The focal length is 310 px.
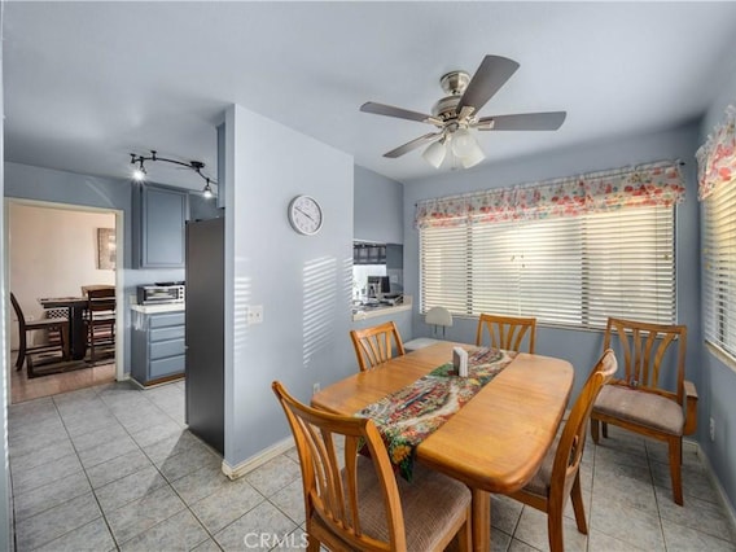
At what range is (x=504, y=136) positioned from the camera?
247 cm

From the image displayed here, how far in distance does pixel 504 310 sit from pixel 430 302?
0.89 metres

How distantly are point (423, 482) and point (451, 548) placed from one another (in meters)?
0.52

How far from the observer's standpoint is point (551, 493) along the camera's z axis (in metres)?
1.24

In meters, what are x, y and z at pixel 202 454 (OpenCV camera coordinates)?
(-1.23, 1.35, 2.43)

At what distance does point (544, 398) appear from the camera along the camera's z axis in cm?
142

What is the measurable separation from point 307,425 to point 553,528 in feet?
3.74

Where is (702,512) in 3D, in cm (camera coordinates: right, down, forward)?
(189, 133, 161)

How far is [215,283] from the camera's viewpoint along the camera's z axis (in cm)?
238

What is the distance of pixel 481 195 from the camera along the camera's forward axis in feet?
10.6

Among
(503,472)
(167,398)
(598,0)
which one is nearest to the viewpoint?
(503,472)

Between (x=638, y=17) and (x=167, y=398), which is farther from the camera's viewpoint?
(x=167, y=398)

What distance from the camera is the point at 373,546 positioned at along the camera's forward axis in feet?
3.26

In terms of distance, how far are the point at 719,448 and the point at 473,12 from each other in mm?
2787

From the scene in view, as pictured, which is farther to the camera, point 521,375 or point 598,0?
point 521,375

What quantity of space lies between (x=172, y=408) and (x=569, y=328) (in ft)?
13.0

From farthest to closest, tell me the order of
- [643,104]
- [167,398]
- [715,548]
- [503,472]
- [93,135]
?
1. [167,398]
2. [93,135]
3. [643,104]
4. [715,548]
5. [503,472]

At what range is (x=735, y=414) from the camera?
1548mm

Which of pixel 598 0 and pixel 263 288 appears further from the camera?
pixel 263 288

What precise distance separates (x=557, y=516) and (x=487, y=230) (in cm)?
262

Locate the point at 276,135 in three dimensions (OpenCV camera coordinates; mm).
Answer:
(-665, -1049, 2355)

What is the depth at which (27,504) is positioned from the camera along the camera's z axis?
1949 mm

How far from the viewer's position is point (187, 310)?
2730 mm
